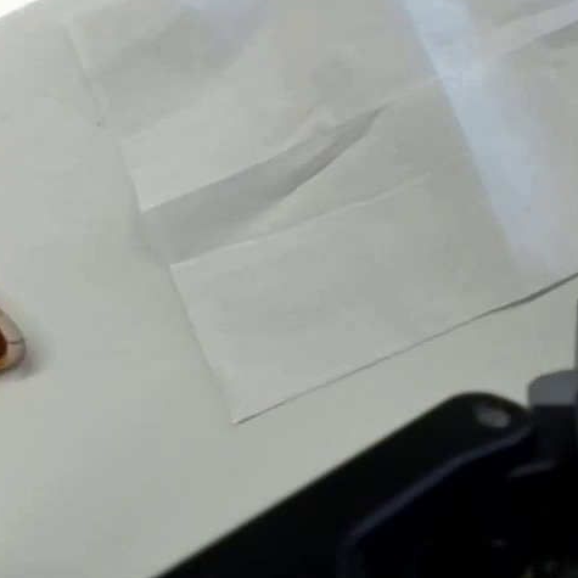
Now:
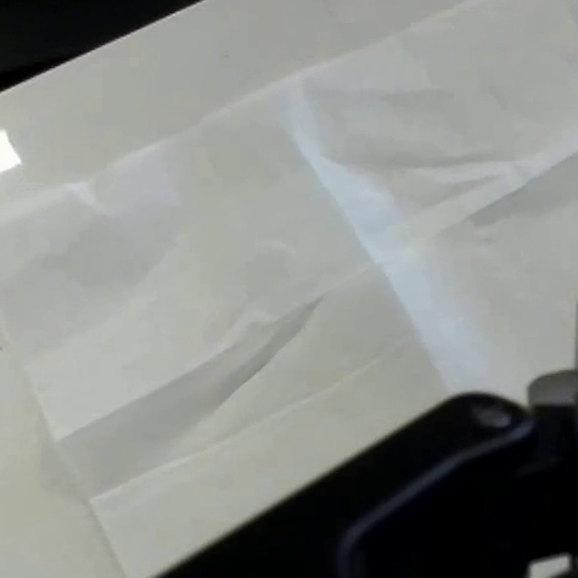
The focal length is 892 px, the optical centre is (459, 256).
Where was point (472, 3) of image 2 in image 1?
out of view
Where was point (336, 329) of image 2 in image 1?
[397, 138]
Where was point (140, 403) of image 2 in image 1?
[215, 187]
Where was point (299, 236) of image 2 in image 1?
[372, 43]
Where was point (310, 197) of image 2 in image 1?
[386, 4]
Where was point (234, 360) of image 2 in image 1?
[300, 158]
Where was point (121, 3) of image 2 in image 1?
out of view
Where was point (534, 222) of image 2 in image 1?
out of view
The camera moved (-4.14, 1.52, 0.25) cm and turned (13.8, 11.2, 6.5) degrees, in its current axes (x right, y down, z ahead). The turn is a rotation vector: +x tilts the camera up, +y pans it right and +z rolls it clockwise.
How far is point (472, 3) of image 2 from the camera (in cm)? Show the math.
Match in image 1: out of view, so can't triangulate
Depth ≈ 34.7 cm
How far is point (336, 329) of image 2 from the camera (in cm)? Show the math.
Match in image 1: (397, 138)
Lens distortion: small
Without the rotation = (397, 138) rotated by (-13.8, -11.2, -6.5) degrees = (216, 372)
Disparity in x = 216 - 336 = -120 px
Pixels from centre = 216 - 459 = -243 px
Depth = (focal length × move right - pixels from centre × move ahead) / disparity = (892 × (-4.14) - (-243) × 0.25) / (-120) = (-3692.88 - (-60.75)) / (-120) = -3632.13 / (-120) = 30.3 cm
